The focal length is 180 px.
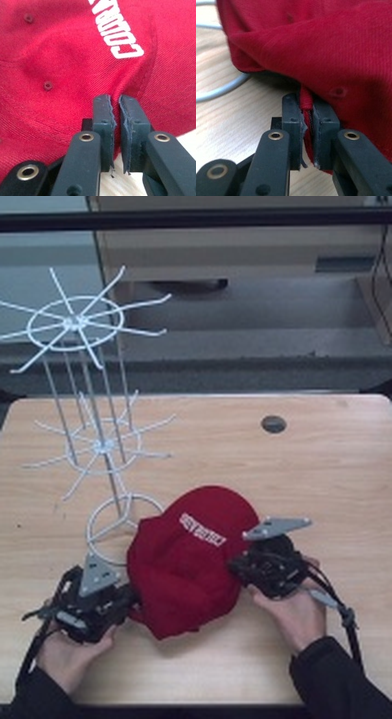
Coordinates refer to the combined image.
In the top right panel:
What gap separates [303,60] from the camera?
0.083 metres

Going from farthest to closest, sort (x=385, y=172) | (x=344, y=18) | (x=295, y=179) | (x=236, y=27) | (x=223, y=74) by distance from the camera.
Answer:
(x=223, y=74)
(x=295, y=179)
(x=236, y=27)
(x=344, y=18)
(x=385, y=172)

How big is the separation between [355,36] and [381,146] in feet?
0.173

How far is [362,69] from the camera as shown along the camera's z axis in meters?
0.077

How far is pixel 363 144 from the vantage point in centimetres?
6.6

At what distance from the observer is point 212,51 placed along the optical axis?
0.169 m

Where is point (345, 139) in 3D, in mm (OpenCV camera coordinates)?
(20, 16, 69)

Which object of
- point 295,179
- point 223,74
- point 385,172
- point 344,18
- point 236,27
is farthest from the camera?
point 223,74

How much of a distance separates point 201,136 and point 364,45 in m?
0.124

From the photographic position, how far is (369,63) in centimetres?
8.1

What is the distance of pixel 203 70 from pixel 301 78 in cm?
11.5

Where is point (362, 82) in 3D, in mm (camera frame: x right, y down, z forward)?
(28, -6, 75)

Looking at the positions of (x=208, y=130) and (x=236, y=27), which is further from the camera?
(x=208, y=130)

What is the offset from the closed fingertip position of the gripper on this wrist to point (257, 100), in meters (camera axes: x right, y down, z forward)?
(-0.034, -0.006, 0.034)

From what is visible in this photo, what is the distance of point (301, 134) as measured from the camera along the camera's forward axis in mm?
81

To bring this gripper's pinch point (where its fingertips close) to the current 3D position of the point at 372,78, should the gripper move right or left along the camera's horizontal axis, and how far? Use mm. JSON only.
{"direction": "right", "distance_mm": 28}

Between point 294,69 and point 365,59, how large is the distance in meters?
0.033

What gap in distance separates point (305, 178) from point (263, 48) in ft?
0.297

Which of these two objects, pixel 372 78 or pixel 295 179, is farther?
pixel 295 179

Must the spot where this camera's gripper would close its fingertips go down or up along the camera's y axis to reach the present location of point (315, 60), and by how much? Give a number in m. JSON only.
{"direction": "up", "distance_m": 0.026}

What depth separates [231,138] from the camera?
0.131 metres

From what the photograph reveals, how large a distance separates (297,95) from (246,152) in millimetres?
58

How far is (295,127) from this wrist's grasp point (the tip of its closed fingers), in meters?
0.036

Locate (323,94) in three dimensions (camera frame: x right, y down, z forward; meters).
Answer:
(0.014, -0.002, 0.087)

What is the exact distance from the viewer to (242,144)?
12.9 centimetres

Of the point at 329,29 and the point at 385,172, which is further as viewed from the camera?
the point at 329,29

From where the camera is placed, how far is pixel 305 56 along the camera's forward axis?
0.087 m
